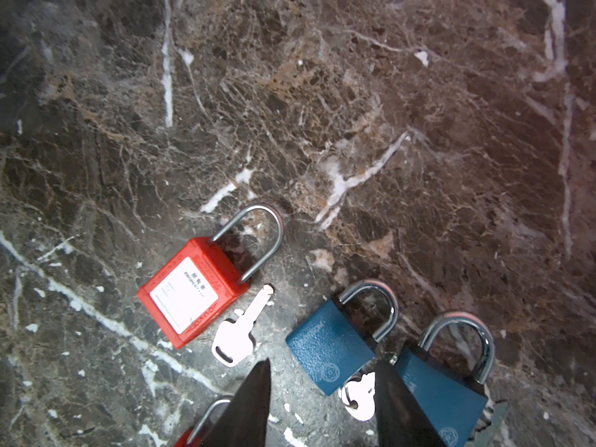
Suppose the image were accidentally flipped horizontally. Would the loose key seen at <237, 332> then show up to the left or right of the blue padlock seen at <333, 345>? Answer in JSON. -> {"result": "right"}
In the camera view, which side of the loose key seen at <237, 332>, right or left, faces toward the gripper? Answer in JSON. -> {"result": "right"}
